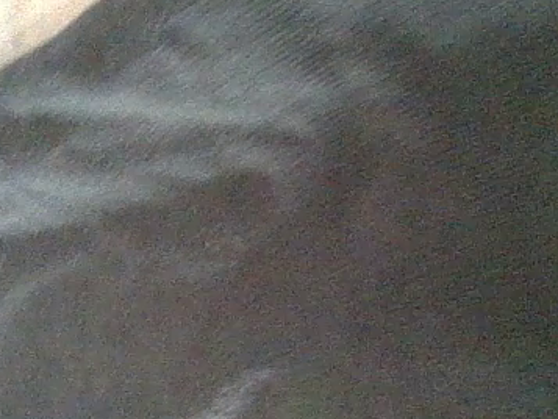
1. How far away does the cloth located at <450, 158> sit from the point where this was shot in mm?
92mm
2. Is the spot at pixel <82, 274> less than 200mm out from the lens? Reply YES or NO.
YES
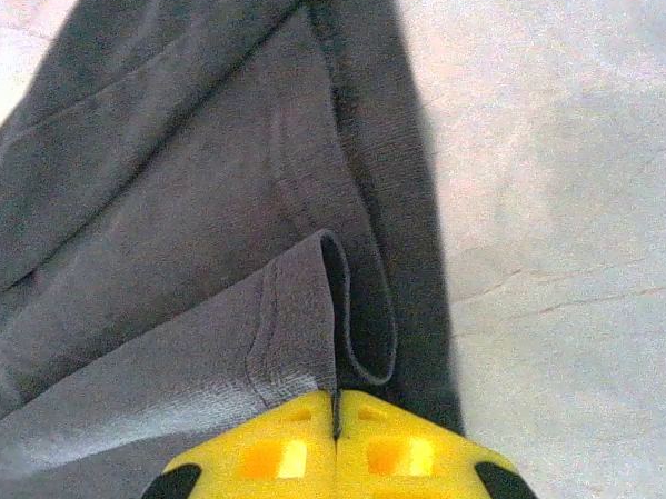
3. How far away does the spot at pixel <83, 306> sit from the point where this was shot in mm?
179mm
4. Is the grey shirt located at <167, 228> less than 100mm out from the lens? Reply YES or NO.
NO
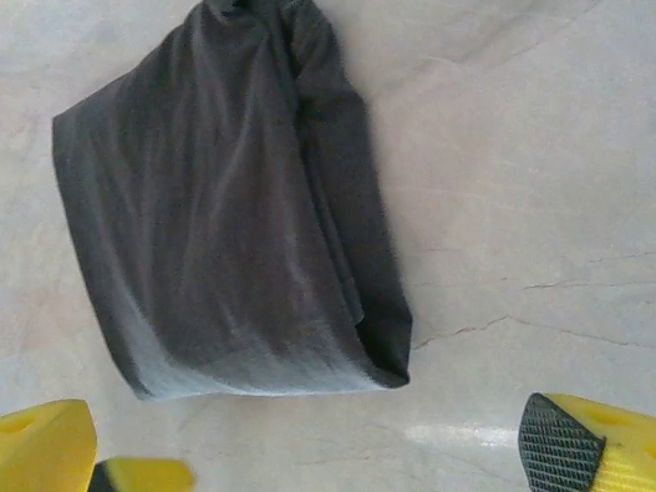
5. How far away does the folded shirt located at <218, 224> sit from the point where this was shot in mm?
255mm
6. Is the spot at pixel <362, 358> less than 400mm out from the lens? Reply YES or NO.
YES
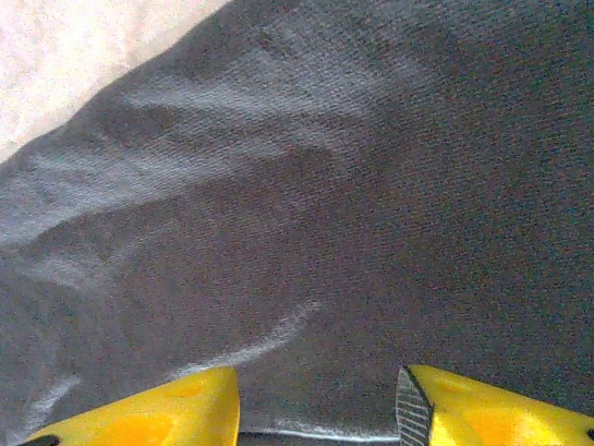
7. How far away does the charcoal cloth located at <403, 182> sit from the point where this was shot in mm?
97mm
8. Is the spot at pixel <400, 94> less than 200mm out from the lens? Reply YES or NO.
YES
